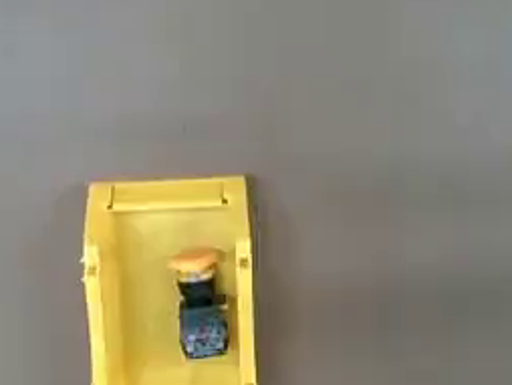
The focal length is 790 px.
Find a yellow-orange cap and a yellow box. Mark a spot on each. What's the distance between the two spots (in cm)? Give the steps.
Yellow-orange cap: at (194, 261), depth: about 58.7 cm
Yellow box: at (103, 329), depth: about 54.7 cm
Offset in the image plane: about 7.8 cm
Depth offset = 58.7 - 54.7 = 4.0 cm
Total distance = sqrt(offset in the image plane^2 + depth offset^2) = sqrt(7.8^2 + 4.0^2) = 8.8 cm
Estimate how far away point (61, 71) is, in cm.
57.9
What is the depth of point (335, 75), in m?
0.58
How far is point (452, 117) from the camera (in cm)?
58.7
